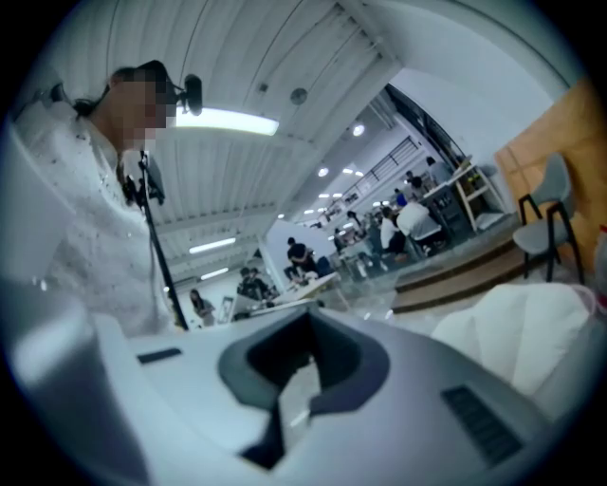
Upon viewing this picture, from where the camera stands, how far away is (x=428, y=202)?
1652 mm

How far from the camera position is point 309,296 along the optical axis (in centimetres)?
161.5

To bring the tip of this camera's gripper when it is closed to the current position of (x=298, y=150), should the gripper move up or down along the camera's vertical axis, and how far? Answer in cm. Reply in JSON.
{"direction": "up", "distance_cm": 146.5}

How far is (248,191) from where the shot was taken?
8.425 ft

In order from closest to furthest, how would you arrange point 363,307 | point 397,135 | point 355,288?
point 363,307 < point 355,288 < point 397,135

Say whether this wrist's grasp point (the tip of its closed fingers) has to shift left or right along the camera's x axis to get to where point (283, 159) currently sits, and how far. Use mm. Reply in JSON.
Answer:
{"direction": "left", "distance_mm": 400}

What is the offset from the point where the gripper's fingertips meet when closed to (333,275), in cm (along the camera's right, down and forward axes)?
(38.3, 45.7, 185.7)

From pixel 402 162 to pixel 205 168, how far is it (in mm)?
7425

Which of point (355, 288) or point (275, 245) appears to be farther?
point (275, 245)

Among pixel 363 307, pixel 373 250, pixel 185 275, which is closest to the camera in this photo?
pixel 363 307

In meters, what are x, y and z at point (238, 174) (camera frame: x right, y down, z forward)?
(-1.092, -1.049, 2.045)

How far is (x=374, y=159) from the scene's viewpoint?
638.6 cm

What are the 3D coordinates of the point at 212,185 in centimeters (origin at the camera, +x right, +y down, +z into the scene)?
(-148.5, -85.7, 194.7)

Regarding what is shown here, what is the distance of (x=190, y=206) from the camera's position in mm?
2020

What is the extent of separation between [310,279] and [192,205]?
236.0 centimetres

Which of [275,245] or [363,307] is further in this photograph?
[275,245]

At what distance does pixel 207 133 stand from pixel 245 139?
459 mm

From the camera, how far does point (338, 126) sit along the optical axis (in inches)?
71.06

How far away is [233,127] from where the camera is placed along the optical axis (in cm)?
109.1

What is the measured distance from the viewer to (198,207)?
2.168m

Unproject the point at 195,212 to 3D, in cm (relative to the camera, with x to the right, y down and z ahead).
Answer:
(-204.5, -50.8, 222.7)

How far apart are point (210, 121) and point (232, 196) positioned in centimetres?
163.5

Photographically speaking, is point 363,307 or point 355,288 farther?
point 355,288

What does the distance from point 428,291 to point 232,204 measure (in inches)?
133.22

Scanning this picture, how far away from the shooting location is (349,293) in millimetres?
2561

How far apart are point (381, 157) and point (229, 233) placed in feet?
24.561

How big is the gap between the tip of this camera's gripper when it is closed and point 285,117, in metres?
2.185
